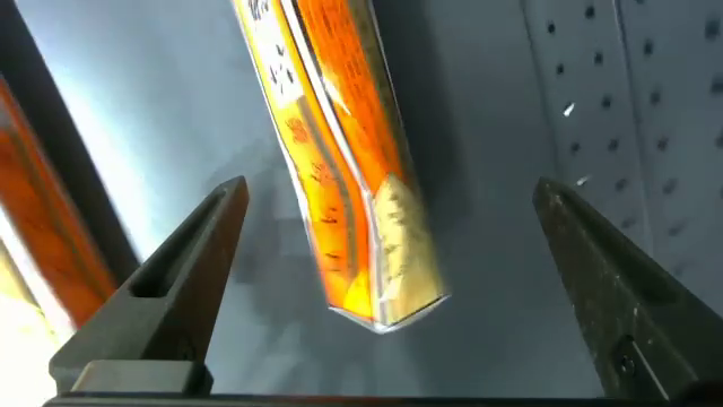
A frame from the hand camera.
how far away is pixel (373, 70) from the camera in this shot 14.6 centimetres
Of pixel (390, 157) and pixel (691, 334), which one is farther from the camera? Pixel (390, 157)
how far pixel (253, 97) from pixel (298, 46) 4.5 centimetres
Pixel (298, 46): less than 30 centimetres from camera? Yes
Check: pixel (487, 211) nearer than 10 centimetres to camera? No
I need to know: is pixel (253, 97) over 8.6 centimetres from the camera? Yes
So how far away from us is pixel (695, 262) in this picture? 19.7 centimetres
